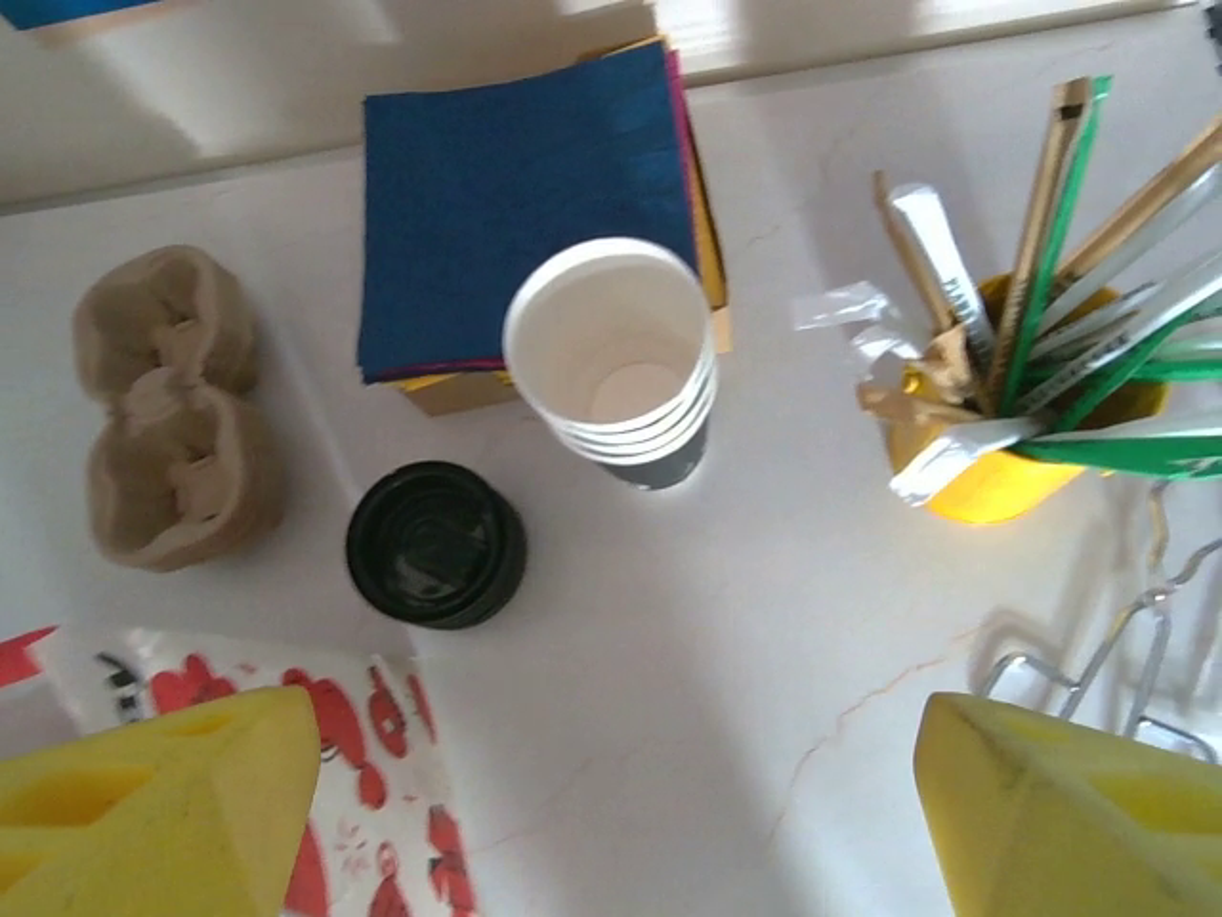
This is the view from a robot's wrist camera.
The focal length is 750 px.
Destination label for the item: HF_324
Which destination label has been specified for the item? The specified destination label is HF_324.
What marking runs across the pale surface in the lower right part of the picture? A thin, brownish, vein-like line runs across the pale surface.
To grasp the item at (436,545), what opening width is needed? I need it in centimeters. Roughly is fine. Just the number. 10
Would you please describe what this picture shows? A pale countertop holds a stack of paper cups, a pile of coloured napkins, a dark round object, a brown moulded holder, a yellow container of wrapped sticks and a wire rack, with two yellow gripper fingers in the foreground.
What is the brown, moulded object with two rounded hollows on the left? A two-cup drink carrier or egg carton
